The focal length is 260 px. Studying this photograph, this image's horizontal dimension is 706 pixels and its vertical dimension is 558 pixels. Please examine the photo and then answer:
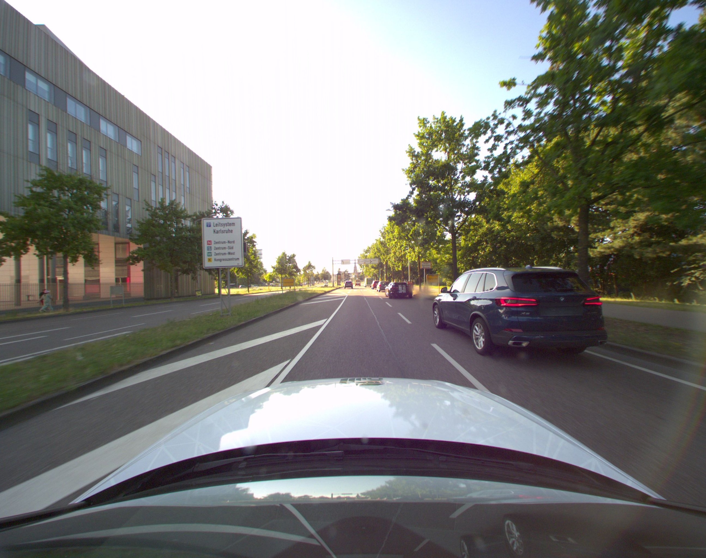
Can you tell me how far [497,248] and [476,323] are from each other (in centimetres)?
2416

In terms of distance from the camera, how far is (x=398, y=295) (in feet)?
66.3

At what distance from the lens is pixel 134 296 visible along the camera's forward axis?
106 ft

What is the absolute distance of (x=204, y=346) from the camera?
6.25m

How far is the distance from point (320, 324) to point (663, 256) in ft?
67.2

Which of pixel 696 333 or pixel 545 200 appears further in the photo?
pixel 545 200

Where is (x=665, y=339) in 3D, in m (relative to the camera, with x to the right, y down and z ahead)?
(6.53, 1.30, 5.61)

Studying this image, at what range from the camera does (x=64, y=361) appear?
4623mm

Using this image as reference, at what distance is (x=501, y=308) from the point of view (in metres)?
4.50

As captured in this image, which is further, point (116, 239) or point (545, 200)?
point (116, 239)

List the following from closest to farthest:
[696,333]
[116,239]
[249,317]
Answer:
[696,333] < [249,317] < [116,239]

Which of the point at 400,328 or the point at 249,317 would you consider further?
the point at 249,317

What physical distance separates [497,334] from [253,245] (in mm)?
39941

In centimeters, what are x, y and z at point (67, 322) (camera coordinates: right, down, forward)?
(-1433, 220, 1301)

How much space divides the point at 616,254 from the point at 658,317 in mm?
12569

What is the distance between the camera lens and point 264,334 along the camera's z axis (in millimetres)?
7703

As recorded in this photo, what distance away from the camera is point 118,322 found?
1217cm

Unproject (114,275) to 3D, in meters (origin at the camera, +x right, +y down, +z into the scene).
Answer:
(-29.79, -0.22, 32.35)

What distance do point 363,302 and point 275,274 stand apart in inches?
2116

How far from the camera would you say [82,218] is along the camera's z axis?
1633cm

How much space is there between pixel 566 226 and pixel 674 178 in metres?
15.7

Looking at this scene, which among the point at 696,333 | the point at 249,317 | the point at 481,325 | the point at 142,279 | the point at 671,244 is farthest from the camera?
the point at 142,279

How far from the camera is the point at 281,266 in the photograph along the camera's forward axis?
67190 millimetres
